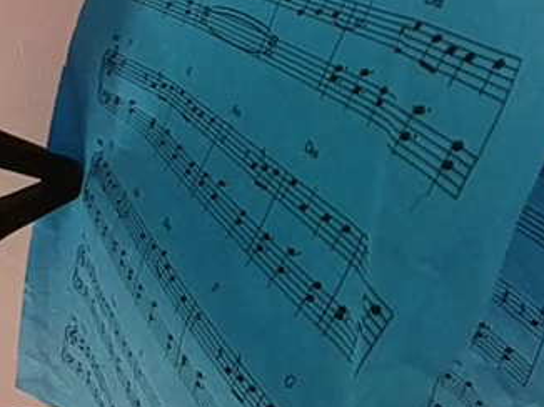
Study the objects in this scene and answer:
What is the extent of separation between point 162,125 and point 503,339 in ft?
0.401

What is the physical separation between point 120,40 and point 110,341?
0.369 feet

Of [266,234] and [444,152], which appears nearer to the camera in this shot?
[444,152]

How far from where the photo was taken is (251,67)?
155 mm

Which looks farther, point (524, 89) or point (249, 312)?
point (249, 312)

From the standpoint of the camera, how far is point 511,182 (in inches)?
3.95

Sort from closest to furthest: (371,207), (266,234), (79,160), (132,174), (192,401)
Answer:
(371,207), (266,234), (192,401), (132,174), (79,160)

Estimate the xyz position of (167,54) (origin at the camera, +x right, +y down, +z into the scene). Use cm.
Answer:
(-3.5, -4.8, 18.3)

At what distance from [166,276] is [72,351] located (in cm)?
8.3

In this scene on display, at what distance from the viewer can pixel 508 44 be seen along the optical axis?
10.0 centimetres

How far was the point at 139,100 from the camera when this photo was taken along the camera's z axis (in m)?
0.195

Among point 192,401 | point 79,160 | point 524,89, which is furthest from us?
point 79,160

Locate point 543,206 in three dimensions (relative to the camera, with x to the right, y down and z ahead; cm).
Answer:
(5.9, 0.1, 11.5)

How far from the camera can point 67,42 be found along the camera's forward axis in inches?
16.19

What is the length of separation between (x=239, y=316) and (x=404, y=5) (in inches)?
3.67

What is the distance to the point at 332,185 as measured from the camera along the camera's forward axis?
0.441 ft

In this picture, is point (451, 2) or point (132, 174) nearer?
point (451, 2)

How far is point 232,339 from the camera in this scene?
0.529 feet

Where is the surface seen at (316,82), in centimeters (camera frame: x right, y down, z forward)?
(1.1, -3.0, 13.8)

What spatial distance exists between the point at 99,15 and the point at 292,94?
112 mm

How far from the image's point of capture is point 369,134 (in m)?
0.127

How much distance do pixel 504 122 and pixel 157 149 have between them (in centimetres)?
11.8

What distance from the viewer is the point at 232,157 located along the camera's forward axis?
0.528 ft
